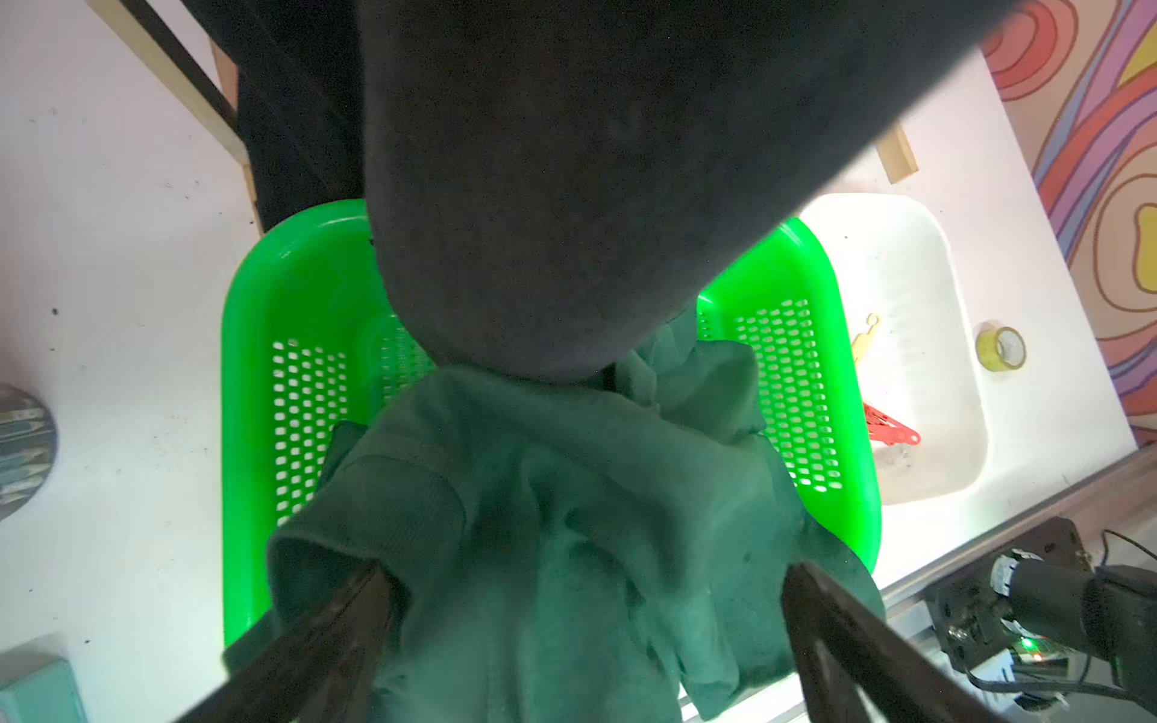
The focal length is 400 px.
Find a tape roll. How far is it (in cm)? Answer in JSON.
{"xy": [1001, 348], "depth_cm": 42.8}
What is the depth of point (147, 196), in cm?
29.0
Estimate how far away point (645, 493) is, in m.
0.125
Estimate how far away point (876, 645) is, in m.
0.066
